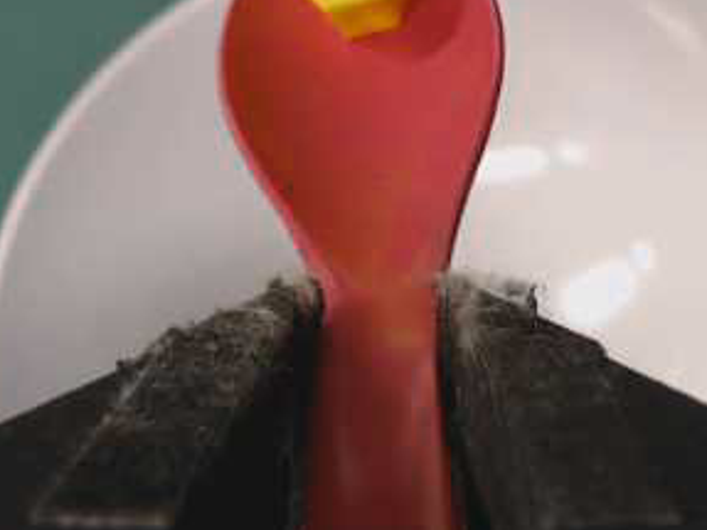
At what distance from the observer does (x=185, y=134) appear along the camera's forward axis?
314 millimetres

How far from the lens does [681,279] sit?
0.30 m

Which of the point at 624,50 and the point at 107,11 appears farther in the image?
the point at 107,11

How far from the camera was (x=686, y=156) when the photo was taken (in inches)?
11.86

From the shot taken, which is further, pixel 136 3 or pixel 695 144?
pixel 136 3

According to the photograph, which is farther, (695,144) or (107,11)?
(107,11)

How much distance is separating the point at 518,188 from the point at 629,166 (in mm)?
25

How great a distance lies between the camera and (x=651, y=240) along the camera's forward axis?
310 mm

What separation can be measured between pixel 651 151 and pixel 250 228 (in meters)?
0.08

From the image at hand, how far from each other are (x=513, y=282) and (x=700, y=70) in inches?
2.28

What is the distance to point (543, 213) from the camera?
0.32 meters

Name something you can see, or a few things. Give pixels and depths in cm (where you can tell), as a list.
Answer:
- spoon [363,154]
- bowl [686,200]: 30.3 cm

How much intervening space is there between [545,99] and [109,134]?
87 mm

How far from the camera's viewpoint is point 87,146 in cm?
30.2

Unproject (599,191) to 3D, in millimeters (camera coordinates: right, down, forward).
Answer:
(49, -15, 318)

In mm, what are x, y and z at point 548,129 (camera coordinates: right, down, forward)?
(39, -27, 324)

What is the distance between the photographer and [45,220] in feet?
0.97

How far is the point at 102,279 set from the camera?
30.2 cm
